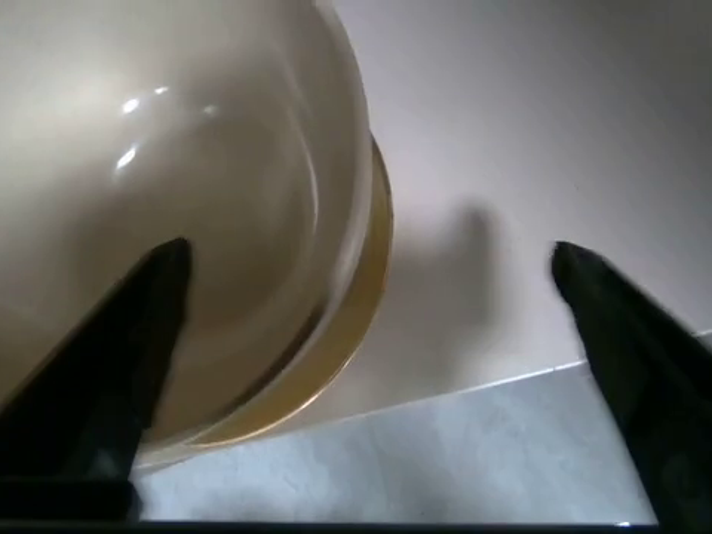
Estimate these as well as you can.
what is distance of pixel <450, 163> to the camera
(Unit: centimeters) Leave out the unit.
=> 17.2
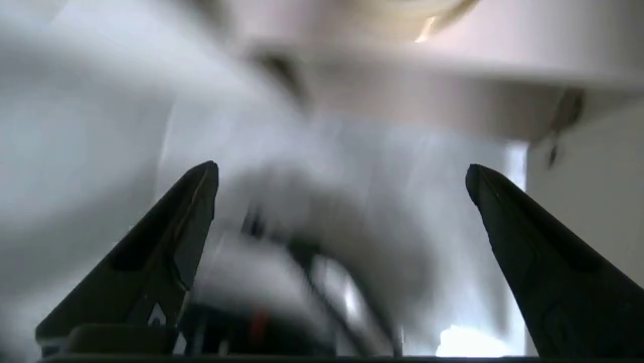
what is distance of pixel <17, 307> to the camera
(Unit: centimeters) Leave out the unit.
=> 60.4
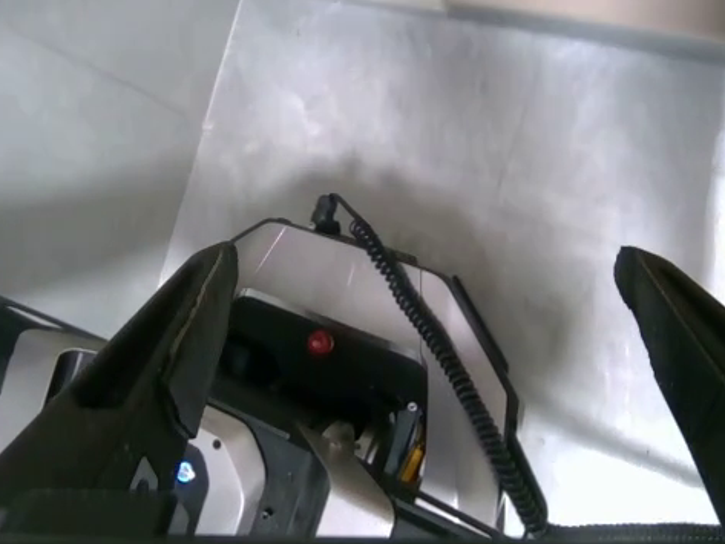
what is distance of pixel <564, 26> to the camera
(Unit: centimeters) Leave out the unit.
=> 72.8
